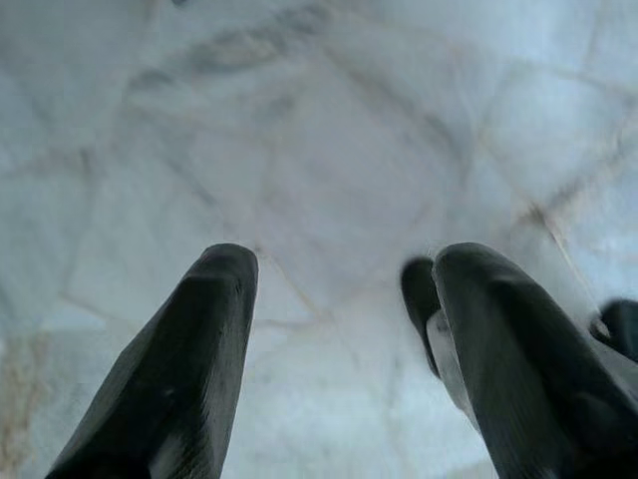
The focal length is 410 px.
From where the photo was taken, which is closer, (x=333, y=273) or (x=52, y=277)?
(x=333, y=273)

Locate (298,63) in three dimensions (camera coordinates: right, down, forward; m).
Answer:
(-0.043, -0.299, 0.680)

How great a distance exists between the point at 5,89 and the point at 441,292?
3.733 ft

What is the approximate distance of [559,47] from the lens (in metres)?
0.63

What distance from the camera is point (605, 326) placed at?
60.9 centimetres

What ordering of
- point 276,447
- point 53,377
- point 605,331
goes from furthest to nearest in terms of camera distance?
point 53,377, point 276,447, point 605,331

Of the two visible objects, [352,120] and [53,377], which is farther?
[53,377]

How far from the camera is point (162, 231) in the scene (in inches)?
28.51

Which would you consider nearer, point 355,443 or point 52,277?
point 355,443

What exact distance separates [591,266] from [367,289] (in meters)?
0.34

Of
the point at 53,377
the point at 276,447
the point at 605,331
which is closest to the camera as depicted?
the point at 605,331

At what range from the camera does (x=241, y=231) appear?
68.7 centimetres

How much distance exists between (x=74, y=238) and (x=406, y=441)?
732 millimetres

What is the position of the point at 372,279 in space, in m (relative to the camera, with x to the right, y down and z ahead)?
(0.078, 0.061, 0.658)

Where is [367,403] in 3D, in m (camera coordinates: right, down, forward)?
(0.070, 0.261, 0.658)

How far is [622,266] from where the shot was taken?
1.996 feet

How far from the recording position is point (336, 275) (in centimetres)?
66.6

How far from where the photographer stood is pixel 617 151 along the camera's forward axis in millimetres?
612

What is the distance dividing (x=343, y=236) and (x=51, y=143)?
0.68 m

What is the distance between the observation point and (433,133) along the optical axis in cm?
64.8

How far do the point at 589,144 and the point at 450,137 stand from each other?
0.21m

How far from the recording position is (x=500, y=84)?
2.086 ft

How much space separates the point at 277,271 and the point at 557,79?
53.5cm
